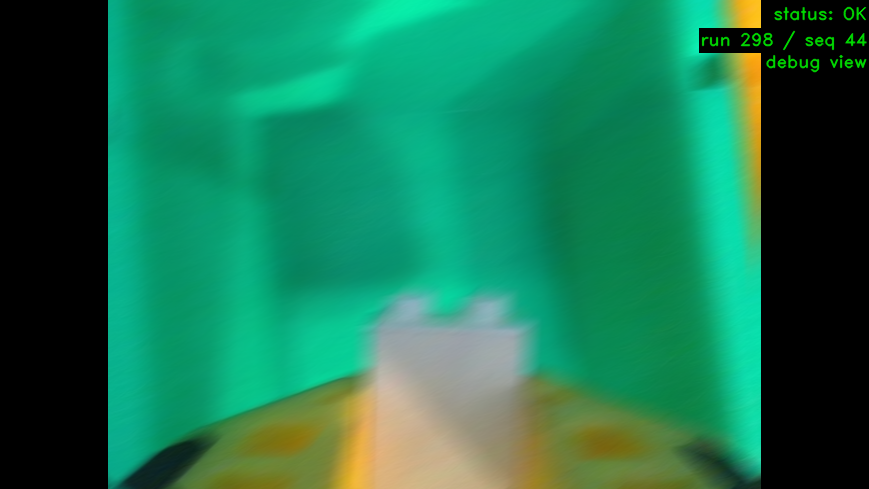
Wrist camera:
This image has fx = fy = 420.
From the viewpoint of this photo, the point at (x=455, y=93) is 5.7 inches away.
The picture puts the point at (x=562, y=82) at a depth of 5.3 inches.
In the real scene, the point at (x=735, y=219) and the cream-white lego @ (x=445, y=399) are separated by 2.5 inches, point to point.
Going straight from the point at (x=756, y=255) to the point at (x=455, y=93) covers 4.0 inches.
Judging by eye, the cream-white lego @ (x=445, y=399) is 3.2 inches from the camera.
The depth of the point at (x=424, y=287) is 5.8 inches.
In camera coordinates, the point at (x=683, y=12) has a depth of 3.2 inches.
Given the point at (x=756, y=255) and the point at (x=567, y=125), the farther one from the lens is the point at (x=567, y=125).
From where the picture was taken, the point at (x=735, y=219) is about 3.0 inches away.
